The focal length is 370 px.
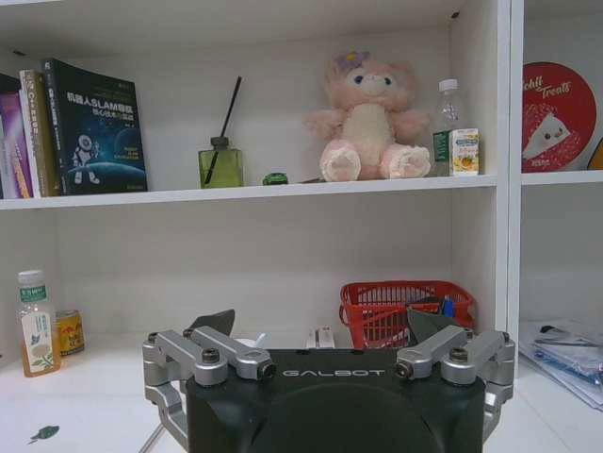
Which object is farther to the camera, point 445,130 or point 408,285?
point 408,285

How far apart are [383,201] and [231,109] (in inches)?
15.85

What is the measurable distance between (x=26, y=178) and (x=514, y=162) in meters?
0.90

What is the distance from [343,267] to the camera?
34.41 inches

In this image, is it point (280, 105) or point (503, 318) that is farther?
point (280, 105)

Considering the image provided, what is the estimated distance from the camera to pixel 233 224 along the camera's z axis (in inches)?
34.83

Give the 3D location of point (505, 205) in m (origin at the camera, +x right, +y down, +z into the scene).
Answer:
(0.327, -0.043, 0.598)

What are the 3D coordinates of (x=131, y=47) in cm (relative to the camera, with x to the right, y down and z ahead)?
(-38.4, -41.0, 81.7)

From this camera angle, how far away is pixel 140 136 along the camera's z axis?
865 mm

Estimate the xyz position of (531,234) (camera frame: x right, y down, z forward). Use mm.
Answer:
(516, 5, 834)

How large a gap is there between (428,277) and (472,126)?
13.78 inches

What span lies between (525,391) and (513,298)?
0.15 metres

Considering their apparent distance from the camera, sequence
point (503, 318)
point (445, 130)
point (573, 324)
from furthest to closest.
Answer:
point (573, 324) > point (445, 130) > point (503, 318)

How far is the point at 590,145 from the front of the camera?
31.24 inches

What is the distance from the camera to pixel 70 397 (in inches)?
24.35

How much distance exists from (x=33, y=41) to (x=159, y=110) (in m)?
0.28

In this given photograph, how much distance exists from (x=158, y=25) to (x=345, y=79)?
0.38 meters

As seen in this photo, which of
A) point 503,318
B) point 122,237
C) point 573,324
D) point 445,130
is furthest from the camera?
point 122,237

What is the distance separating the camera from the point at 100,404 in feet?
1.94

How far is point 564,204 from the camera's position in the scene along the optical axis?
0.82 metres

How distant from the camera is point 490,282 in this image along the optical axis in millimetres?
639

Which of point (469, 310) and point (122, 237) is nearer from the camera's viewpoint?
point (469, 310)

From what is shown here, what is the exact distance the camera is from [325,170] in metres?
0.60
